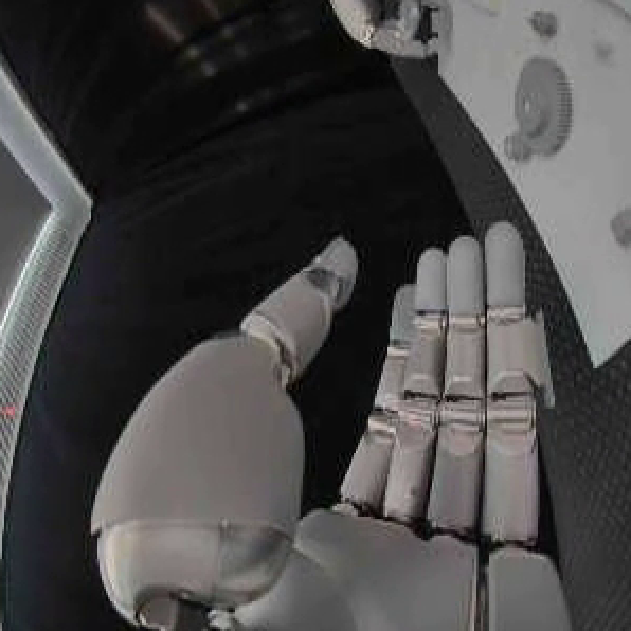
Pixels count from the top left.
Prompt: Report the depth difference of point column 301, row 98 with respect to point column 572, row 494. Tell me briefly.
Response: Point column 301, row 98 is 104.9 centimetres farther back.

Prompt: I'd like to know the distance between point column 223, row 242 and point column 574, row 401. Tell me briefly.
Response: Estimated: 98.5 centimetres.

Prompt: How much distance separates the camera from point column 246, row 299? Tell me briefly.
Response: The depth is 82.3 centimetres.

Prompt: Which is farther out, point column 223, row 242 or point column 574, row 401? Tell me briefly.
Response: Farther: point column 223, row 242

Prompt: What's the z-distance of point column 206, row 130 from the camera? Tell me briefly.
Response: It's roughly 128.8 centimetres from the lens.

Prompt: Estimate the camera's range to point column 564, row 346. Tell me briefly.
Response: Approximately 20.3 centimetres.

